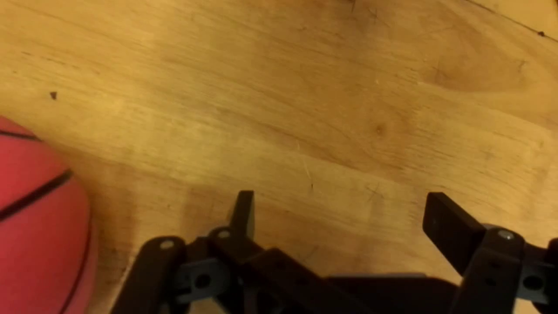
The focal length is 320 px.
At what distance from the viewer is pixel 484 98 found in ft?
0.795

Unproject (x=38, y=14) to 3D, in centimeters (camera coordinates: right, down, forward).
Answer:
(-13.2, -7.9, 17.5)

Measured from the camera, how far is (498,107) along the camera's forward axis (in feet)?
0.803

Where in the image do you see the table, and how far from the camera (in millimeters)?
[261, 109], 202 millimeters

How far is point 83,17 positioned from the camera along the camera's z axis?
18.0 cm

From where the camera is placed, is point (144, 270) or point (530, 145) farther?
point (530, 145)

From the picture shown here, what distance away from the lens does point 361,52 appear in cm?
22.1

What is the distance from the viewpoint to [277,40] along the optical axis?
0.679 ft

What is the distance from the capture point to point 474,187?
0.235 m

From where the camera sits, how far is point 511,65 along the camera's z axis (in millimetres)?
250

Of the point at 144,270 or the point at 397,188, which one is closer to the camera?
the point at 144,270

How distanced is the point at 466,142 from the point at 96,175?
24.8 centimetres

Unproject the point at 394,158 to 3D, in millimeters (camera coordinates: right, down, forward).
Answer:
(79, 0, 222)

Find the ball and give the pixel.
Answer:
(39, 218)

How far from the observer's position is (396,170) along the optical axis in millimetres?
221

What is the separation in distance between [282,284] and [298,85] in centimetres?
15.0

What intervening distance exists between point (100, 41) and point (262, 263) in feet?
0.537

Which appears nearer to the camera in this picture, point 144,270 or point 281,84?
point 144,270

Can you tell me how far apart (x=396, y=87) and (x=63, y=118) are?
209 millimetres
